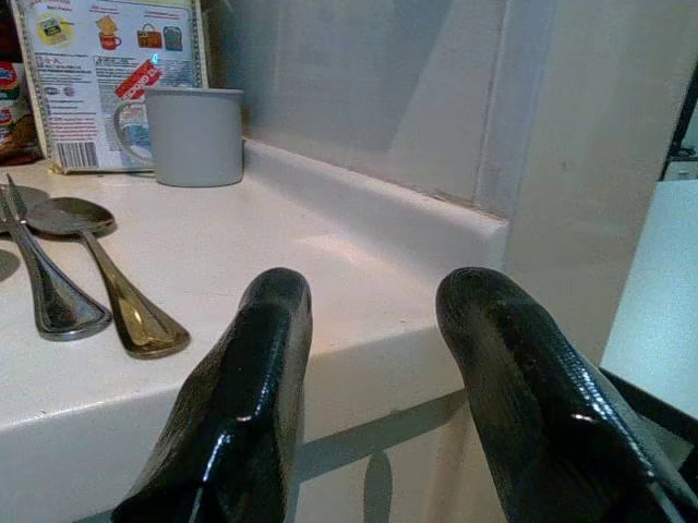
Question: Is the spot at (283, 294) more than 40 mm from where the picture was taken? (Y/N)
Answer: Y

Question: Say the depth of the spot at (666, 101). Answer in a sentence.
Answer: The spot at (666, 101) lies at roughly 193 mm from the camera.

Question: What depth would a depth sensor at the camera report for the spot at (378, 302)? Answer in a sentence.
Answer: The z-distance from the camera to the spot at (378, 302) is 179 mm.

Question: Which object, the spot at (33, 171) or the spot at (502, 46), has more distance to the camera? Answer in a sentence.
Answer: Given the spot at (33, 171) and the spot at (502, 46), the farther one from the lens is the spot at (33, 171).

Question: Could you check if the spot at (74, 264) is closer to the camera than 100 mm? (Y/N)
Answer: N

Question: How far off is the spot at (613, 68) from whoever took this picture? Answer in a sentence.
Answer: The photo places the spot at (613, 68) at a depth of 171 mm.

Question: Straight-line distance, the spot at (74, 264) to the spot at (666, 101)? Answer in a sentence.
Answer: The actual distance between the spot at (74, 264) and the spot at (666, 101) is close to 271 mm.

